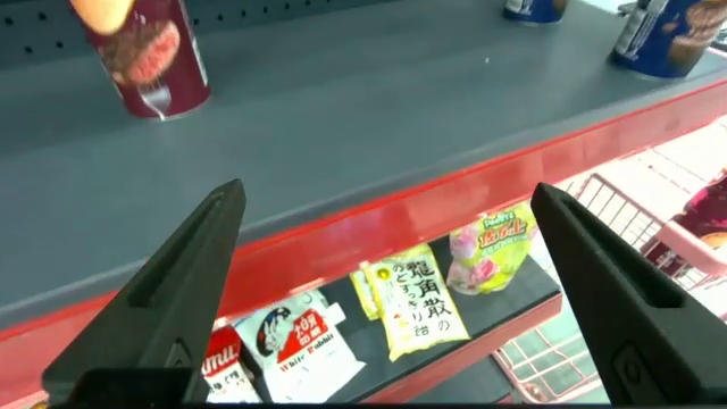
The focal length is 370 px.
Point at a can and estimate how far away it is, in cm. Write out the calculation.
Pixel: (140, 35)
Edges: (103, 65), (192, 34)
Size in pixels = √((192 − 103)² + (65 − 34)²) = 94 px
True size ≈ 6.4 cm
Depth = focal length × true size ÷ size in pixels = 370 × 6.4 ÷ 94 = 25.2 cm
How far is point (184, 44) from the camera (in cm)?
26.7
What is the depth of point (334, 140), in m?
0.264
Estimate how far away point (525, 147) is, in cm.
26.1
